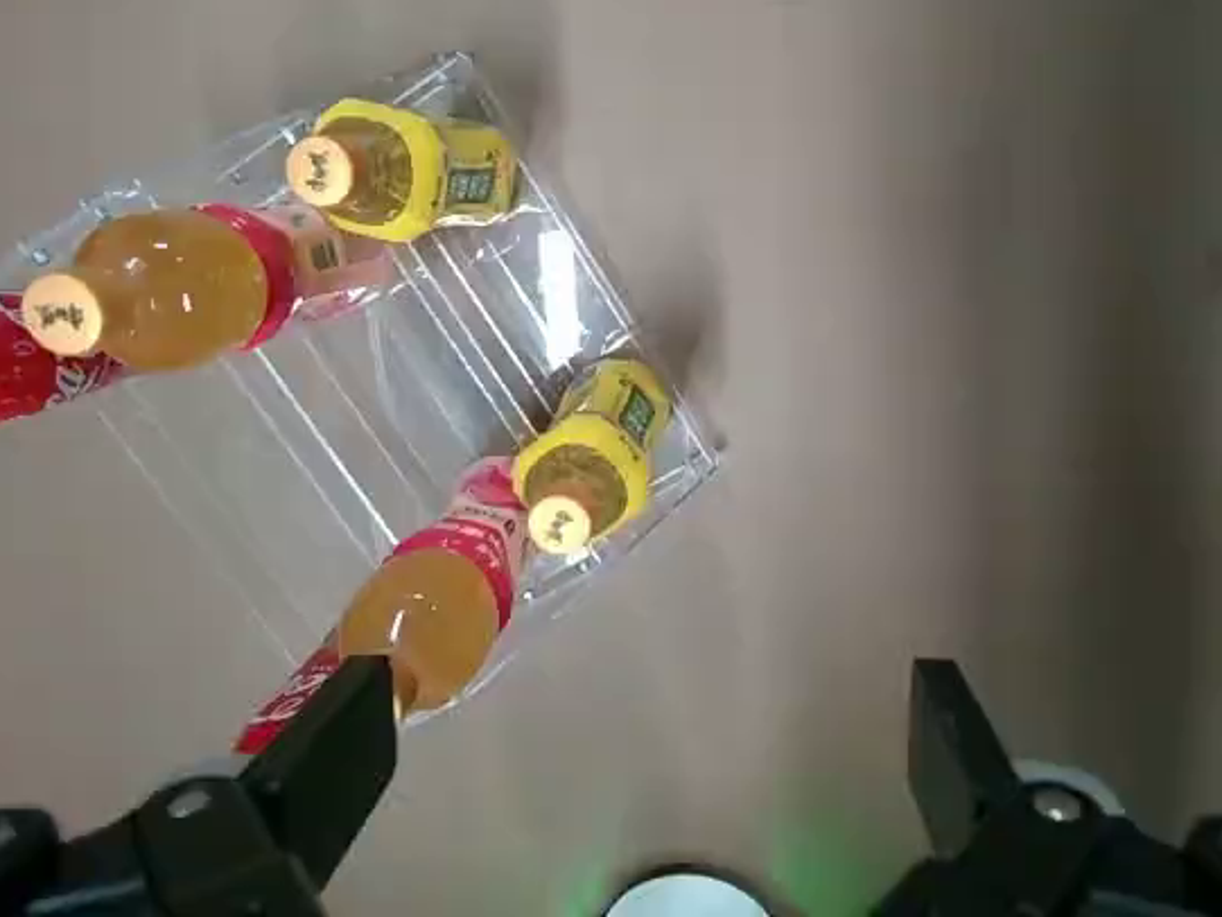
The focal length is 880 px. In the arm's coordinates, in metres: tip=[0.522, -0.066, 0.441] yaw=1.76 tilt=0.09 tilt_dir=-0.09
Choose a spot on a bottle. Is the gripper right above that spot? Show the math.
Bottle: pixel (581, 477)
Spot straight below the gripper: (720, 321)
Offset right in the image ≈ -0.060 m
Offset up in the image ≈ -0.047 m
Image right, in the arm's axes = (cos(yaw), sin(yaw)) = (cos(1.76), sin(1.76)) = (-0.188, 0.982)
Image up, in the arm's axes = (-sin(yaw), cos(yaw)) = (-0.982, -0.188)
Move = offset right × image right + offset up × image up = -0.060 × (-0.188, 0.982) + (-0.047) × (-0.982, -0.188) = (0.057, -0.050) m
Goal = tip + move = (0.522, -0.066) + (0.057, -0.050) = (0.579, -0.116) m
Length of the move = √(0.057² + (-0.050)²) = 0.076 m
Lined up (within 0.02 m)? 0.076 ≥ 0.02, so no
